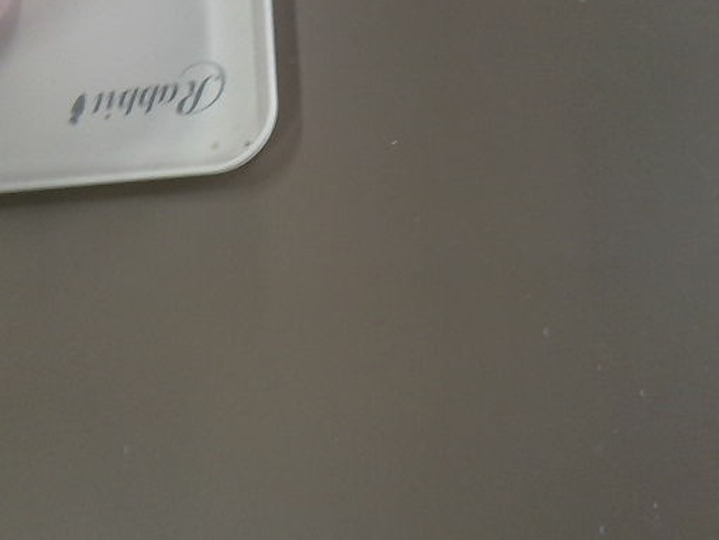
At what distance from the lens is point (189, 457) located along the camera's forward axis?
1.050 feet

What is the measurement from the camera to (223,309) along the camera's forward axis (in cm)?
32.5

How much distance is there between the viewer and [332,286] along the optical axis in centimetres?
31.7

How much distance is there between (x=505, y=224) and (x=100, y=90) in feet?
0.724

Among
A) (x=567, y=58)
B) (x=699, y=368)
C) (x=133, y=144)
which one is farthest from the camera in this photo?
(x=133, y=144)

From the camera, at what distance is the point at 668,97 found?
302mm

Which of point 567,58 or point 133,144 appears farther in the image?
point 133,144

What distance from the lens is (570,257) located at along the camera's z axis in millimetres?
302

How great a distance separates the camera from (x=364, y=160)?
0.321 meters

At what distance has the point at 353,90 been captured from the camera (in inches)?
12.82

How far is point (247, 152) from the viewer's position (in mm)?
321

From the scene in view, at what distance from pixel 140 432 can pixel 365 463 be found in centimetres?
11.4

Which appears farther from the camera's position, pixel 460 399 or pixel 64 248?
pixel 64 248

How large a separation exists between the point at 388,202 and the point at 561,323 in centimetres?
9.8

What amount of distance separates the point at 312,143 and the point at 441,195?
0.229ft

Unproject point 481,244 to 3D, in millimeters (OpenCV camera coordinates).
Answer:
(57, -12, 308)

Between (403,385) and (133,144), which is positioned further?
(133,144)

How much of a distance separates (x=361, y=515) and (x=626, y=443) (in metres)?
0.122

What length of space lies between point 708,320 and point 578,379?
0.199 ft

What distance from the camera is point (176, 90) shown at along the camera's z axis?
33.5cm

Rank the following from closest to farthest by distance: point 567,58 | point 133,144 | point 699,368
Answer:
point 699,368 < point 567,58 < point 133,144

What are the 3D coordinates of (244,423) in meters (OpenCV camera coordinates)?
(-0.056, 0.074, 0.317)

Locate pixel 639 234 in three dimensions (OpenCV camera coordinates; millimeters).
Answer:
(125, -16, 298)
